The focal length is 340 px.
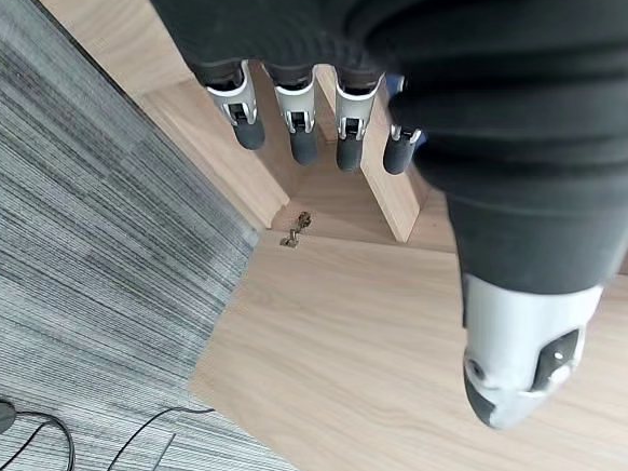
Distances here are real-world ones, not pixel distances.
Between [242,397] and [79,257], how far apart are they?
40.2 cm

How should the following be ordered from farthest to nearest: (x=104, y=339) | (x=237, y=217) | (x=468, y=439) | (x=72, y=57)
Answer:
(x=237, y=217) > (x=104, y=339) > (x=72, y=57) > (x=468, y=439)

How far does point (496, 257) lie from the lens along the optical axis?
0.198 feet

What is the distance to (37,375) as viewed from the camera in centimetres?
60.0

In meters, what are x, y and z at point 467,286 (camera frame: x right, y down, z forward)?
(0.033, 0.011, 0.072)

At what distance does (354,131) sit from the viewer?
0.542 feet

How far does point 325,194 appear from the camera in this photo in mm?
816

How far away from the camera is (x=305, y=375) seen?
62.0 centimetres

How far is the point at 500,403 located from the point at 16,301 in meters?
0.73

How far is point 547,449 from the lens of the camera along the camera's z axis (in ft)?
1.31

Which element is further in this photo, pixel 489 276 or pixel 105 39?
pixel 105 39

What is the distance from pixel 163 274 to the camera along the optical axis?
747 mm

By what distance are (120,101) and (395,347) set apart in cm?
67.0

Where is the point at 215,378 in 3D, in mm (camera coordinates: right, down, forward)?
(-213, 309, 731)

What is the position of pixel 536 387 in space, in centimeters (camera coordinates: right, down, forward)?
(5.1, 3.5, 7.6)

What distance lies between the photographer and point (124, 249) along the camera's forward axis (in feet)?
2.25

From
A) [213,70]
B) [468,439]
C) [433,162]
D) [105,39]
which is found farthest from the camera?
[105,39]

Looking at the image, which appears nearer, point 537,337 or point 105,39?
point 537,337

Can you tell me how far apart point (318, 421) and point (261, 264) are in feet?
1.23

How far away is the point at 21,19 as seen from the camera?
54.2cm

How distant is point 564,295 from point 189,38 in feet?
0.31

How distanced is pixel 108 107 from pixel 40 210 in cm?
21.6

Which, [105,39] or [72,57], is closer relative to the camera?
[105,39]
